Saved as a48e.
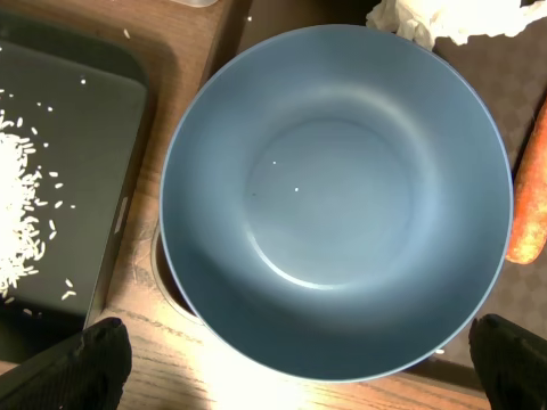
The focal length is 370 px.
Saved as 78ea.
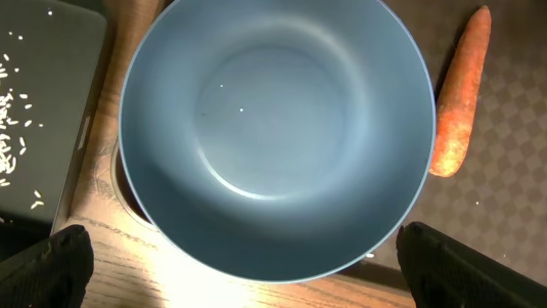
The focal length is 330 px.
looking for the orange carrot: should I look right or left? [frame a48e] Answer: right
